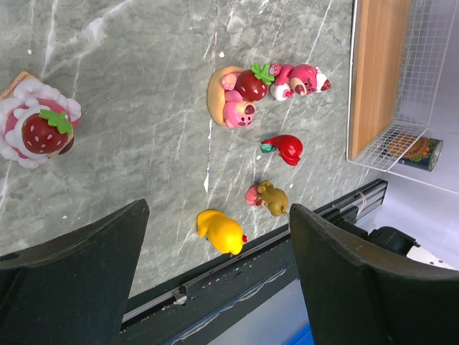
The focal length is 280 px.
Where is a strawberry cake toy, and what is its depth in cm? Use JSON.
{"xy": [39, 118], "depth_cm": 14.2}
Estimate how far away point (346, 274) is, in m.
0.076
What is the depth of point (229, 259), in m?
0.410
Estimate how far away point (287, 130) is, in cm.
39.9
